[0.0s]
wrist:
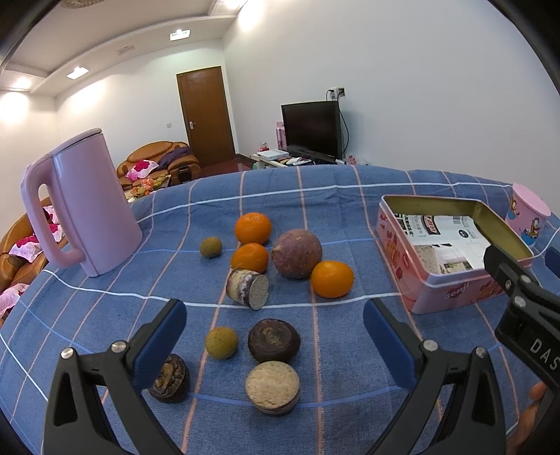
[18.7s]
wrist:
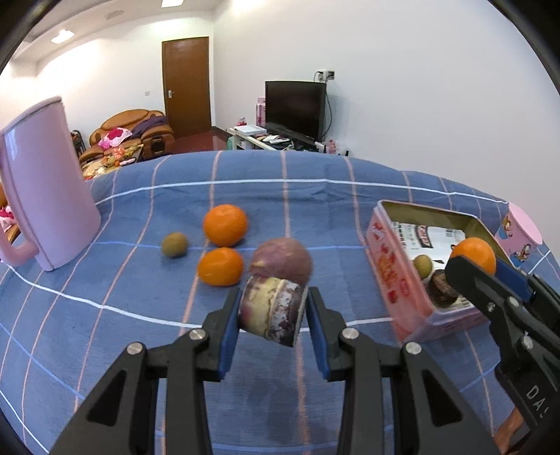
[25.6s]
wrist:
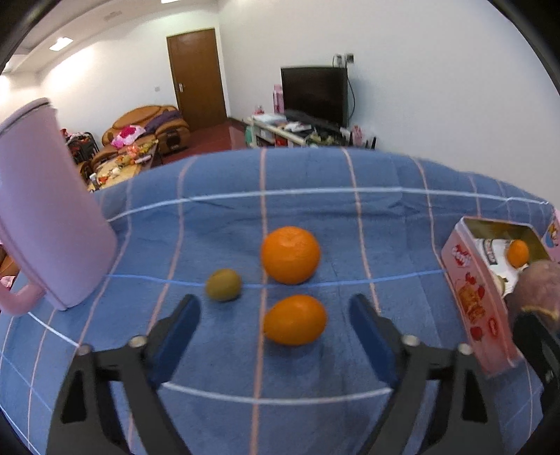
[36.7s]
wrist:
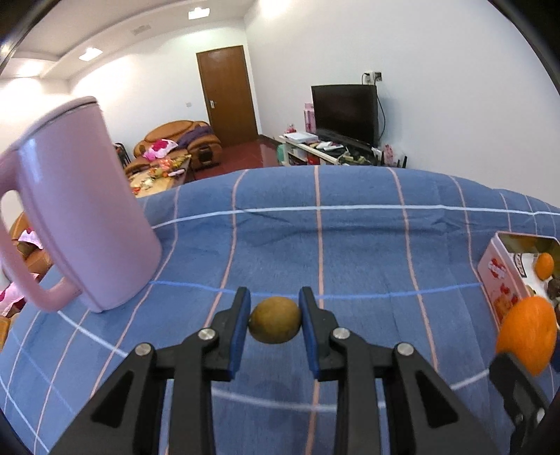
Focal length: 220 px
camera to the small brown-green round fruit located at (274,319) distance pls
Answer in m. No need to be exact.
0.1m

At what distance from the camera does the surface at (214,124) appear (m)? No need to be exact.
3.5m

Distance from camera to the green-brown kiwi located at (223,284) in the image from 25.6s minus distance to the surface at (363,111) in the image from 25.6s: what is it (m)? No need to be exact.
-1.0m

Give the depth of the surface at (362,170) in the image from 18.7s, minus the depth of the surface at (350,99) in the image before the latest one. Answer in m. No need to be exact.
-0.9m

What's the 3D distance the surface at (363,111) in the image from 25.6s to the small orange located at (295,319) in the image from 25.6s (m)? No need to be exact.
1.5m

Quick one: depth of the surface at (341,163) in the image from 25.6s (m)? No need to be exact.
0.2m

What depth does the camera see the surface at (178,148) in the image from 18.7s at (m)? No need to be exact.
3.0m

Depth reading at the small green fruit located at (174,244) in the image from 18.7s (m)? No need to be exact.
0.2m

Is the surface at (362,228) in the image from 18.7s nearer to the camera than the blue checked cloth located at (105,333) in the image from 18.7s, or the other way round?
the blue checked cloth located at (105,333) in the image from 18.7s

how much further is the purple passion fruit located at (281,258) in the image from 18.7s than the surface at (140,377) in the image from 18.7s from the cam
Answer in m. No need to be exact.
0.1m

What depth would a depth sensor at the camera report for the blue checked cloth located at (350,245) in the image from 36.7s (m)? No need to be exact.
0.2m

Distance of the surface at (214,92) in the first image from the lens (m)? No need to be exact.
3.4m

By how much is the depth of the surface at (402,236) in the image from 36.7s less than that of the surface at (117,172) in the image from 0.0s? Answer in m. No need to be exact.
2.7m

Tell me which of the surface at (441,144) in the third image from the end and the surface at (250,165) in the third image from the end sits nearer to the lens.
the surface at (250,165) in the third image from the end

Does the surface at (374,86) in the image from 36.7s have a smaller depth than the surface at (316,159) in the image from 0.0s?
yep

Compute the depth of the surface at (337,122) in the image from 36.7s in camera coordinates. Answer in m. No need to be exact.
1.5m

